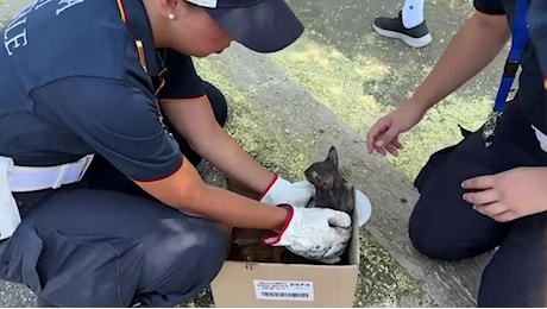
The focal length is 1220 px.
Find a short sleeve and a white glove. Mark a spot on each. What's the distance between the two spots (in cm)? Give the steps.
Short sleeve: pixel (112, 124), depth: about 194.8 cm
White glove: pixel (314, 233), depth: about 219.7 cm
Gap across the image: about 38.3 cm
Depth gap = 219.7 - 194.8 = 24.9 cm
Distance = sqrt(gap across the image^2 + depth gap^2) = sqrt(38.3^2 + 24.9^2) = 45.7 cm
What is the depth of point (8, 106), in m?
2.02
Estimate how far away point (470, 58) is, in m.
2.38
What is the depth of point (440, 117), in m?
2.80
